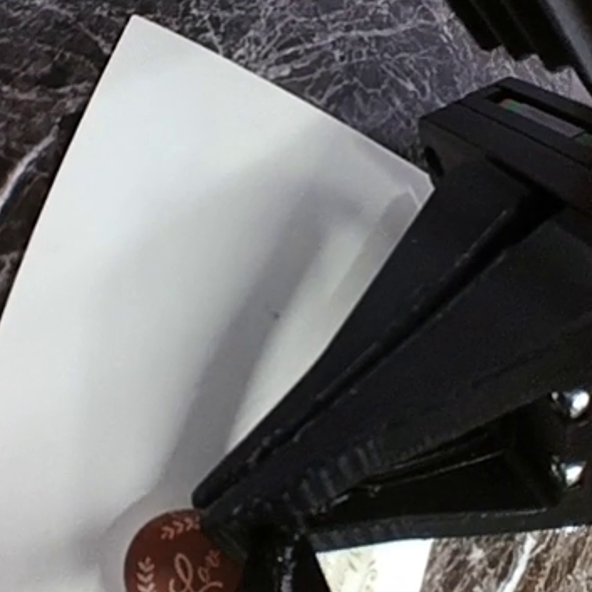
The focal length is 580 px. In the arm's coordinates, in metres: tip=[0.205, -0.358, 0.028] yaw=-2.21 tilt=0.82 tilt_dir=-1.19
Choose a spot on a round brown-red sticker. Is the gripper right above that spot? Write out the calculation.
Round brown-red sticker: at (180, 581)
Going straight down, the gripper lands at: (242, 541)
Offset right in the picture ~ -0.016 m
Offset up in the picture ~ -0.003 m
Picture right, in the arm's axes = (cos(yaw), sin(yaw)) = (cos(-2.21), sin(-2.21)) = (-0.597, -0.803)
Picture up, in the arm's axes = (-sin(yaw), cos(yaw)) = (0.803, -0.597)
Move = offset right * picture right + offset up * picture up = -0.016 * (-0.597, -0.803) + (-0.003) * (0.803, -0.597) = (0.007, 0.015) m
Target = tip + move = (0.205, -0.358) + (0.007, 0.015) = (0.212, -0.343) m
Distance to move = sqrt(0.007**2 + 0.015**2) = 0.017 m
Lined up (within 0.02 m)? 0.017 < 0.02, so yes
